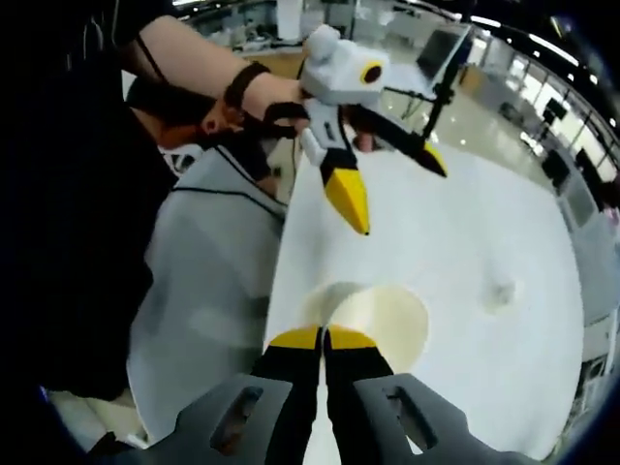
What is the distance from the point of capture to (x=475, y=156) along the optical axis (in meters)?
0.505

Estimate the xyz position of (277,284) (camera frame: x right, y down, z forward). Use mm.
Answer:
(-67, 75, 308)

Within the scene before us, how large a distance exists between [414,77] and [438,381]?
0.749 meters

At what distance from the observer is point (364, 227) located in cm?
13.7

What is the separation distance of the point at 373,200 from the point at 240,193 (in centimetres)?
24.6

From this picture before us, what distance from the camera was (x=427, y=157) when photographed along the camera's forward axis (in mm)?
204

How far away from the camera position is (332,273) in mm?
320

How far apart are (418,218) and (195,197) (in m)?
0.388

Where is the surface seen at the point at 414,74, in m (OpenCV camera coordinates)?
(0.296, -0.514, 0.450)

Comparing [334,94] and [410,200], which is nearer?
[334,94]

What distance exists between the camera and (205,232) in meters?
0.249

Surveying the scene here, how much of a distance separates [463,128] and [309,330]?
3.482 metres

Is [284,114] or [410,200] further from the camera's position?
[410,200]

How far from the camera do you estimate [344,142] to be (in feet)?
0.507

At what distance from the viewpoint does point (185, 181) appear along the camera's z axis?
0.719ft

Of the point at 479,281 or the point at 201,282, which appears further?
the point at 479,281

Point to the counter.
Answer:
[504, 213]

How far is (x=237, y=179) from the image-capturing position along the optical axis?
29.1cm
